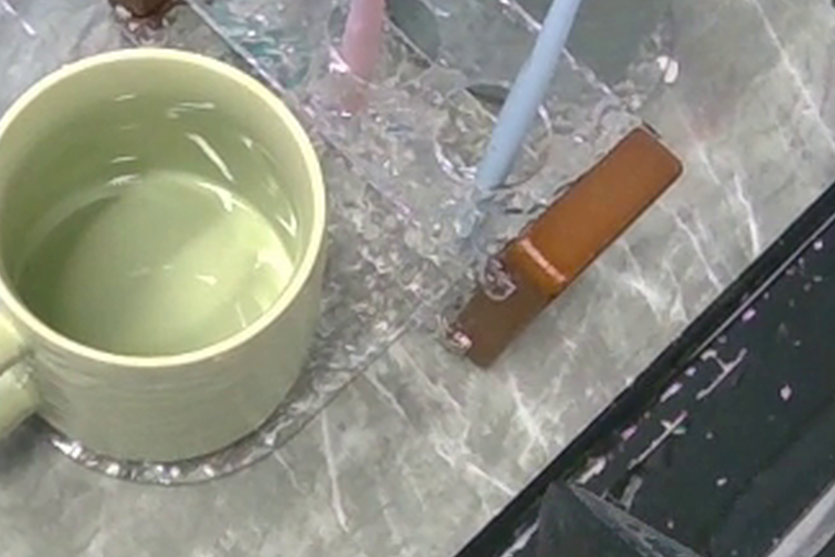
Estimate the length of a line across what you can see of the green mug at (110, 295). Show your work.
Real size ≈ 11.9 cm
Edges: (110, 52), (110, 460)
Size in pixels = 460 − 52 = 408 px
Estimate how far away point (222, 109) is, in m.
0.312
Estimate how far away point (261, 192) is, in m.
0.343
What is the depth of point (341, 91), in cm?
32.8
